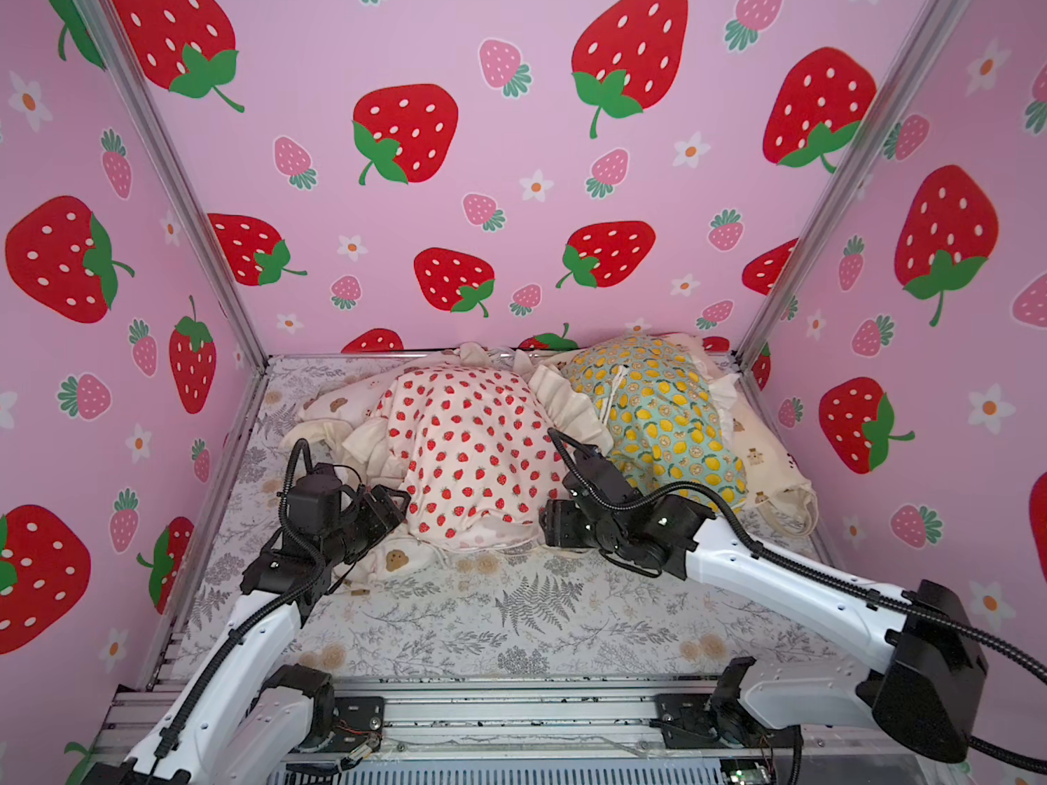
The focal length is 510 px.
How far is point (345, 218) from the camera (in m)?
1.012
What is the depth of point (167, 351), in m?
0.920
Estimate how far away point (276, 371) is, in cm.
122.3
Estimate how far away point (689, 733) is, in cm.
74.3
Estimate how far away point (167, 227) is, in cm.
92.0
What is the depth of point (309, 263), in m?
1.087
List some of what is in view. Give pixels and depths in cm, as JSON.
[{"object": "cream animal print pillow", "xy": [776, 484], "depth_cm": 93.3}]
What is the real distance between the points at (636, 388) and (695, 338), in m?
0.464
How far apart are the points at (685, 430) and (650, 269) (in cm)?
43.4
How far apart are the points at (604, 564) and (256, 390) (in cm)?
89.2
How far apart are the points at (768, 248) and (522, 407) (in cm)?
63.6
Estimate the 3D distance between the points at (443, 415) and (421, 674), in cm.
41.6
